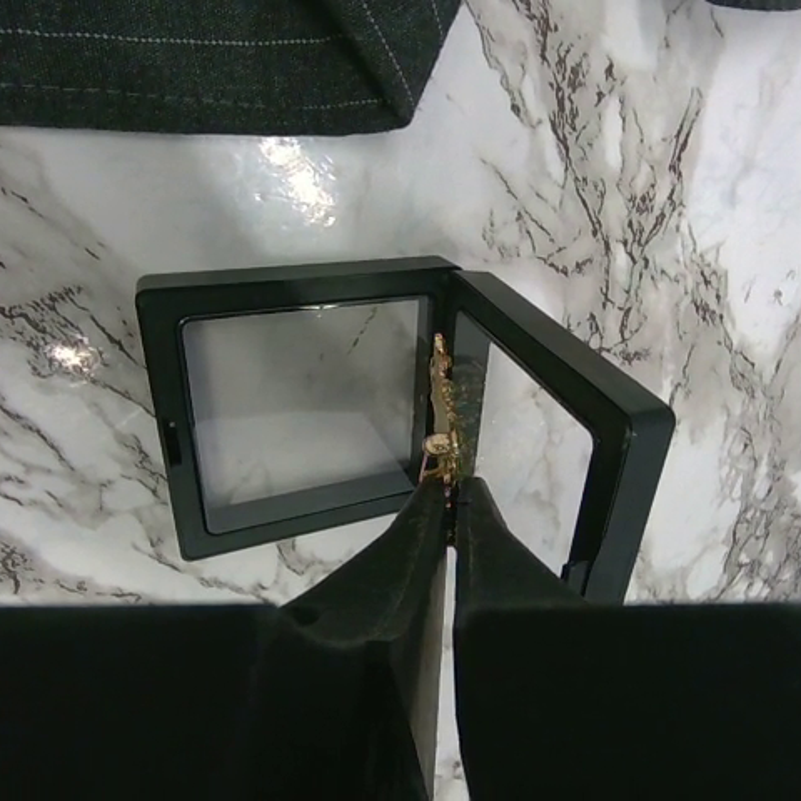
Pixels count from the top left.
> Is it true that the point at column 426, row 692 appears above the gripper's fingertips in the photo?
No
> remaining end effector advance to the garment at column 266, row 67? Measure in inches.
1.6 in
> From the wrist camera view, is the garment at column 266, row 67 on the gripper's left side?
Yes
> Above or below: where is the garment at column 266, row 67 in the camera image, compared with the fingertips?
Above
